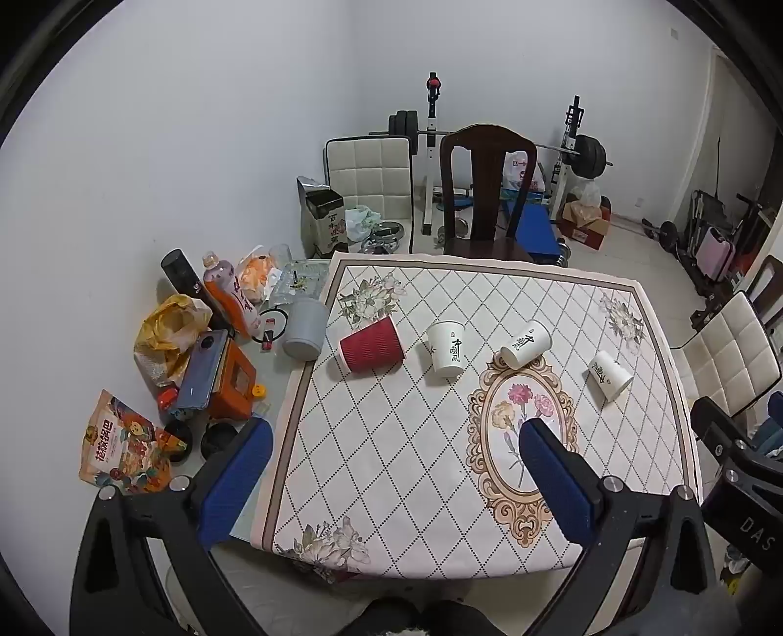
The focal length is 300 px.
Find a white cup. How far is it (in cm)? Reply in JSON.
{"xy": [447, 349], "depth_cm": 52.4}
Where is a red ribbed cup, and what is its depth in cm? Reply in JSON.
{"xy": [371, 345], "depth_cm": 52.4}
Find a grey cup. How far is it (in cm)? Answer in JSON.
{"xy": [306, 329], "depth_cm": 55.3}
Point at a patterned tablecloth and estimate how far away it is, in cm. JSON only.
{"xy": [391, 464], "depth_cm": 46.2}
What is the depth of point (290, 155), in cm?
91.8
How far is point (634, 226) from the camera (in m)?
2.114
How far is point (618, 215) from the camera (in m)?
2.121
